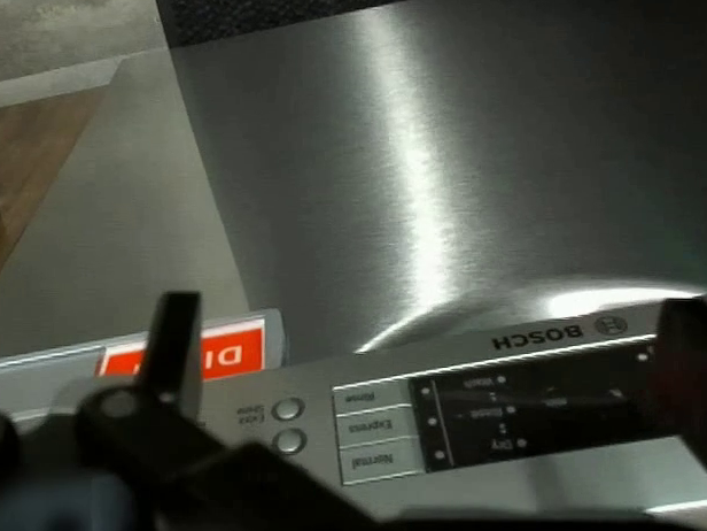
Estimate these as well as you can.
depth at the surface at column 558, row 243: 43.2 centimetres
sensor-to-surface at column 150, row 66 distance: 87.9 centimetres
camera range to the surface at column 270, row 15: 97.7 centimetres
the surface at column 65, row 85 distance from viewpoint: 99.3 centimetres
estimated depth of the surface at column 544, row 487: 28.8 centimetres
